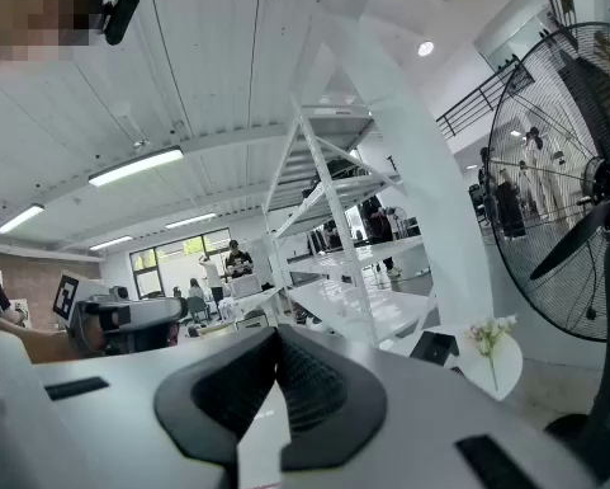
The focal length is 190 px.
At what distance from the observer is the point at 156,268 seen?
4.000m

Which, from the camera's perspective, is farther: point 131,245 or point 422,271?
point 131,245

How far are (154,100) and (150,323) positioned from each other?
2.277 metres

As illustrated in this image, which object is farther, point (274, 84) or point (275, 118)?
point (275, 118)

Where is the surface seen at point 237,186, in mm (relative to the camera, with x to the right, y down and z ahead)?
(-1517, -1332, 4047)

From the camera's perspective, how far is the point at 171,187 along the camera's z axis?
3.025m

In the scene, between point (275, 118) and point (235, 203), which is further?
point (235, 203)

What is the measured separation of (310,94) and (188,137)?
1.631m

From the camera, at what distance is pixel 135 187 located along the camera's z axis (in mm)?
2489

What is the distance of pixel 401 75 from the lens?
83.2 centimetres

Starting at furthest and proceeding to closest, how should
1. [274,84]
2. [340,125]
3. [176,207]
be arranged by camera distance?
[176,207] → [274,84] → [340,125]

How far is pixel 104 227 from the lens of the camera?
307.3 cm

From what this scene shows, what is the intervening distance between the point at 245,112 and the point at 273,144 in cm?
94.9

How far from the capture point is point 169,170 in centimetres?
252.6

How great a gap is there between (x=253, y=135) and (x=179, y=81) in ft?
3.831

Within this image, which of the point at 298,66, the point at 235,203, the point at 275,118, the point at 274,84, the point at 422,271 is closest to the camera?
the point at 298,66

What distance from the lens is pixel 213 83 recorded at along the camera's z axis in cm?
137.9

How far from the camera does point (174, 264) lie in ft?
13.513

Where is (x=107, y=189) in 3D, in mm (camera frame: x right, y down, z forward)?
(-3294, -893, 2145)

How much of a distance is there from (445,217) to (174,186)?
3.944 metres

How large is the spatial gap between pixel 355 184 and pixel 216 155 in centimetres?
252.3

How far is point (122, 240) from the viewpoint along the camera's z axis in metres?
3.606

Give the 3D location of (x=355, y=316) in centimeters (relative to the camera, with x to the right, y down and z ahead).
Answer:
(36.4, 51.1, 131.4)
